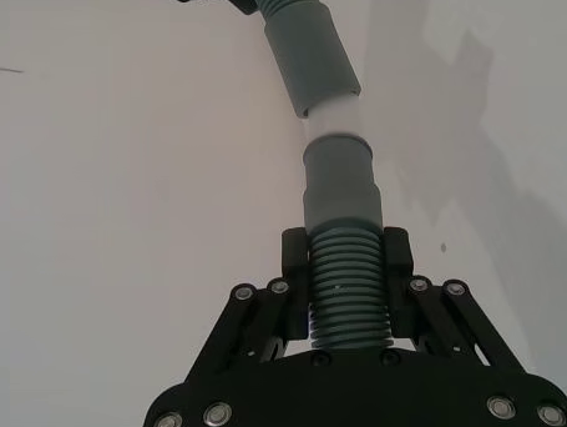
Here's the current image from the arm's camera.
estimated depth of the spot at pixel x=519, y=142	23.4 cm
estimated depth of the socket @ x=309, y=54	19.3 cm
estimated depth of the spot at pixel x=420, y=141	33.6 cm
